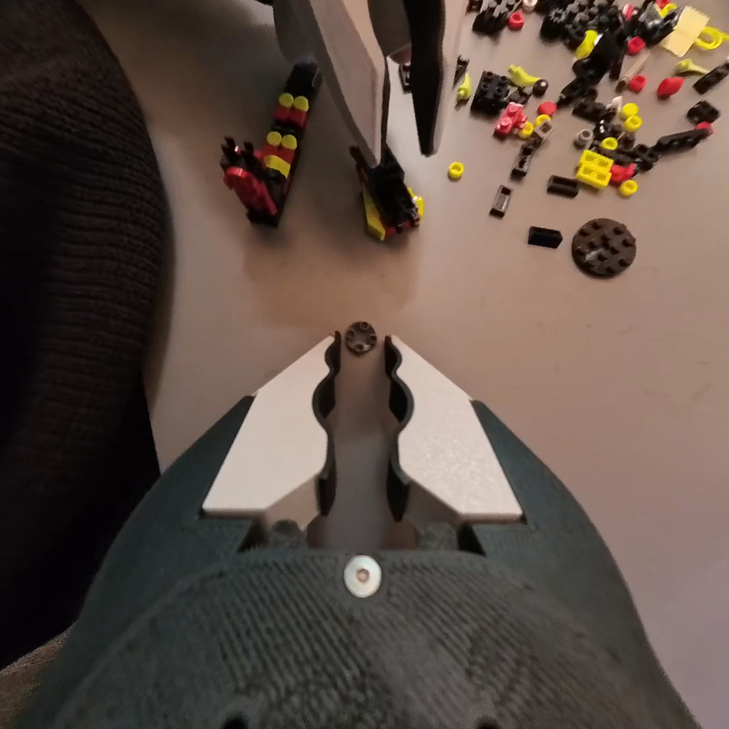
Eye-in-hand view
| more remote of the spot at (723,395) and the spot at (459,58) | the spot at (459,58) |
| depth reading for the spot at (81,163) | 131 millimetres |
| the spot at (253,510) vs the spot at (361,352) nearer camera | the spot at (253,510) |
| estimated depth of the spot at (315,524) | 144 millimetres |
